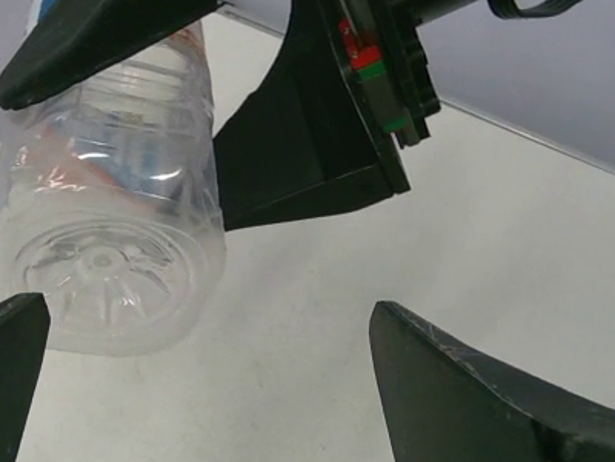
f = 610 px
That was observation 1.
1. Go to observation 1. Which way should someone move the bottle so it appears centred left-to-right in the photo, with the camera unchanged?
right
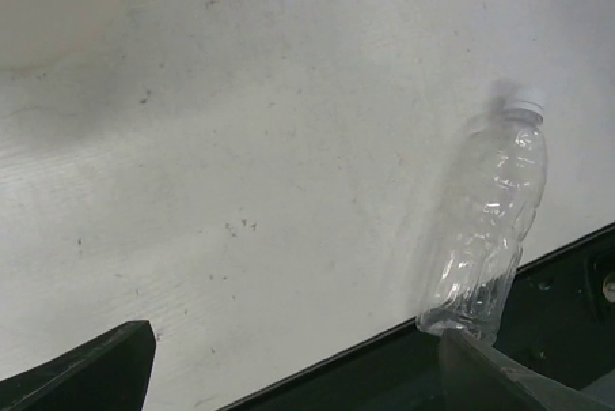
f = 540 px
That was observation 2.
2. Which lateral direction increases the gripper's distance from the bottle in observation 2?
left
